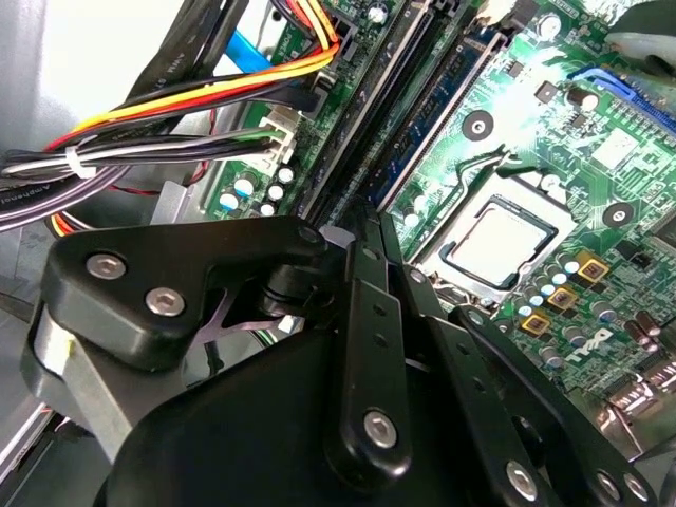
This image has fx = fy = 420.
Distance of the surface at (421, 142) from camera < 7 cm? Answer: No.
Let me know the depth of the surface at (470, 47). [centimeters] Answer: 13.2 cm.
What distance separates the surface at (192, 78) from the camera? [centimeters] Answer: 11.2 cm.
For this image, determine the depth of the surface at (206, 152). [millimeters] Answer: 126 mm.
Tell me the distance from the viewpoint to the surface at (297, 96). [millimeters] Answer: 126 mm.
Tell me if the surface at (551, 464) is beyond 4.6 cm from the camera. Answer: Yes.
